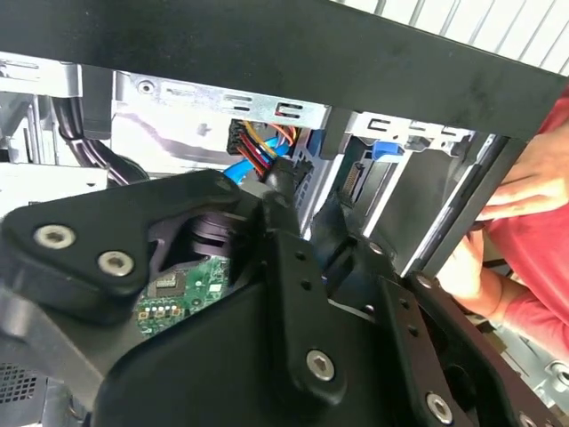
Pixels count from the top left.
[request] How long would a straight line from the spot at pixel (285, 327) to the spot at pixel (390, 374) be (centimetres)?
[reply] approx. 2.6 centimetres
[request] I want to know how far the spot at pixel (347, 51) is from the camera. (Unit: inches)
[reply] approx. 5.3 inches
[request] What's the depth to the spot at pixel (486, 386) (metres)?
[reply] approx. 0.084 metres
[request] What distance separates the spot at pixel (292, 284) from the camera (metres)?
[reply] approx. 0.080 metres
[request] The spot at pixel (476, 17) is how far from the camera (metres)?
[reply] approx. 0.341 metres
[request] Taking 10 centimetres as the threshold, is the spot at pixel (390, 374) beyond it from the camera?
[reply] nope
